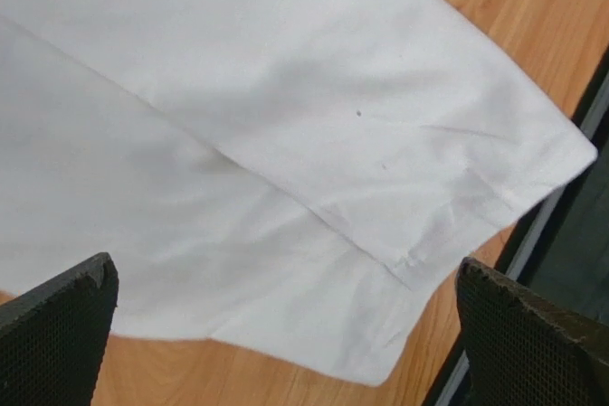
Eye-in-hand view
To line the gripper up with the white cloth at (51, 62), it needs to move 9.0 centimetres to the left.
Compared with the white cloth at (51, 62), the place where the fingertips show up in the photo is lower.
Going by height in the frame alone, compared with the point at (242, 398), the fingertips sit higher.
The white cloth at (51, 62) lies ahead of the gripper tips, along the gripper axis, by 10.0 centimetres.
